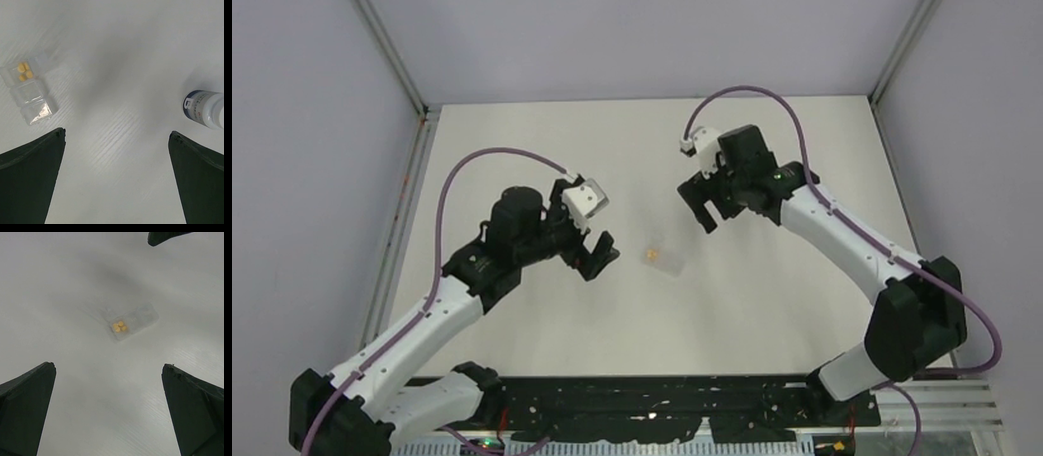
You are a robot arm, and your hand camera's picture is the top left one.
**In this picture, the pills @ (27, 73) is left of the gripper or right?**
Left, as far as I can tell.

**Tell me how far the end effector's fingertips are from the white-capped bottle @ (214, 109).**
The fingertips are 5.7 inches from the white-capped bottle @ (214, 109).

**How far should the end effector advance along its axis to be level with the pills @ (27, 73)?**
4.8 inches ahead.

